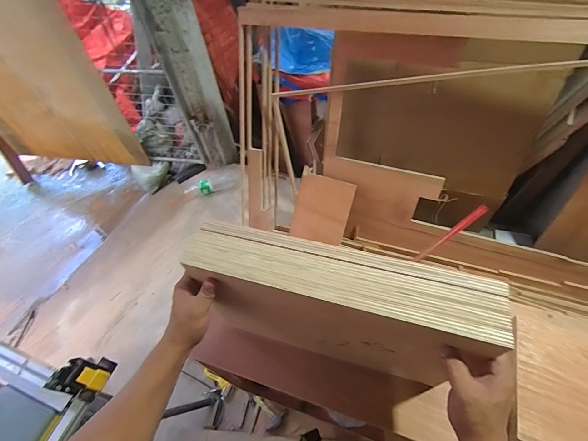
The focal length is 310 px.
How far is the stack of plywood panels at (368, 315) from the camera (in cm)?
49.0
